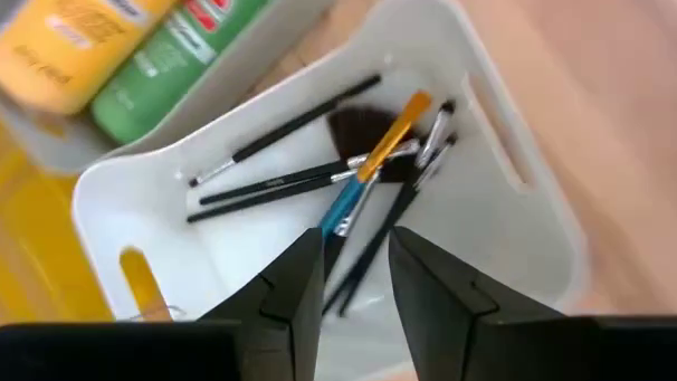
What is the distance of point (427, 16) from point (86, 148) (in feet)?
0.612

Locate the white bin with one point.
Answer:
[509,154]

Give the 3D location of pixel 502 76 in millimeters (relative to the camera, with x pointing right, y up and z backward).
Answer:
(95, 66, -213)

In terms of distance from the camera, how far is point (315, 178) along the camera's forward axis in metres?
0.221

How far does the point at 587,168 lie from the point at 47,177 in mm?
358

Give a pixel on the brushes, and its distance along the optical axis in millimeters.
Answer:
[295, 188], 224 millimeters

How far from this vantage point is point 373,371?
0.580ft

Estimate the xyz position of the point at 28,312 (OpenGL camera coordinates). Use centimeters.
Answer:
(-21.9, -8.6, -24.9)

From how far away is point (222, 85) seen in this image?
0.195 metres

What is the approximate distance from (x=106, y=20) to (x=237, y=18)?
62mm

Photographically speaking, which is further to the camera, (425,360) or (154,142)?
(154,142)

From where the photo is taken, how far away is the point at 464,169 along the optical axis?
212 millimetres

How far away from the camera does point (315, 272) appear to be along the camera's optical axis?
0.262 ft

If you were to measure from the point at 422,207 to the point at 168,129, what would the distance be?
5.87 inches

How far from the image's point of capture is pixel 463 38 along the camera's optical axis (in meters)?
0.146

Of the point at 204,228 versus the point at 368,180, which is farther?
the point at 204,228

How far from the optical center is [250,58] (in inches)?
7.79

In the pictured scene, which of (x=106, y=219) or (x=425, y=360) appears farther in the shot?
(x=106, y=219)

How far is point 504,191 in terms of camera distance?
21.0 centimetres
